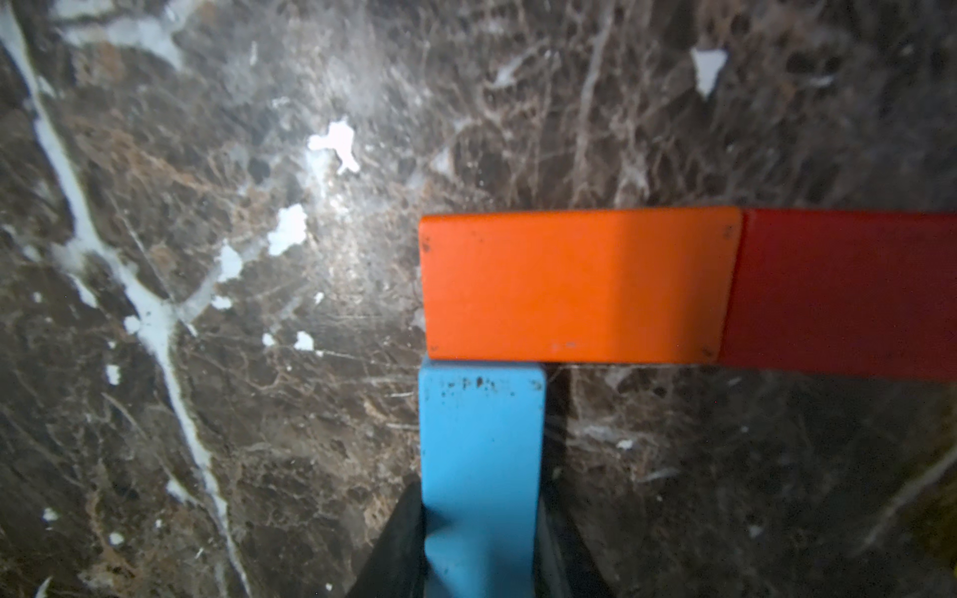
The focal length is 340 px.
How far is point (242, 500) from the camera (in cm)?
11.2
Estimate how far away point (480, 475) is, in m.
0.081
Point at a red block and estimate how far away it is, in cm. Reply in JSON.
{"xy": [842, 302], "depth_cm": 6.3}
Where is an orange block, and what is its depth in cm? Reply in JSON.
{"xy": [603, 285], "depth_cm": 6.7}
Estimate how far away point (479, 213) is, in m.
0.079
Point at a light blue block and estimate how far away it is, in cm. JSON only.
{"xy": [480, 401], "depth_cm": 7.7}
